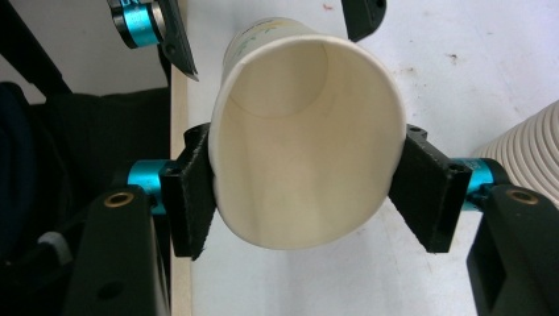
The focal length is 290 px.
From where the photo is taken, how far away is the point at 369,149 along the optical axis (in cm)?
10.3

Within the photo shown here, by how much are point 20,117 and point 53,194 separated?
82mm

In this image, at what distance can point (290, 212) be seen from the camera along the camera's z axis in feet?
0.36

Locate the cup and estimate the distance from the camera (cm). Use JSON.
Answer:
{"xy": [306, 132], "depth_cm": 14.3}

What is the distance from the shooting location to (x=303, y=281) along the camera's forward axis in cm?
19.4

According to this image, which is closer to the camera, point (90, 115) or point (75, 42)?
point (90, 115)

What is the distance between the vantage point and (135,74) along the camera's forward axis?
1.01 metres

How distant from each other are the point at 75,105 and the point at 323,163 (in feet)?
1.18

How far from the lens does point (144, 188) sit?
0.07 m

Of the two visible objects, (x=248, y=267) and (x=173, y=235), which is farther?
(x=248, y=267)

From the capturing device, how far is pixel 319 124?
5.47 inches

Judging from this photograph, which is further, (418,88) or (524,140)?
(418,88)

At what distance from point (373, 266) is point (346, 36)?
8.48 inches

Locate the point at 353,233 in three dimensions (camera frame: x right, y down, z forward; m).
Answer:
(0.054, 0.056, 0.208)

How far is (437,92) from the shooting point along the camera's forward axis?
0.26m

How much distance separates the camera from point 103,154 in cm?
33.6

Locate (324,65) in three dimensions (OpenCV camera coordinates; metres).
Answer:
(0.021, -0.043, 0.134)

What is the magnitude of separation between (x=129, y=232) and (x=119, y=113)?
34.8 centimetres
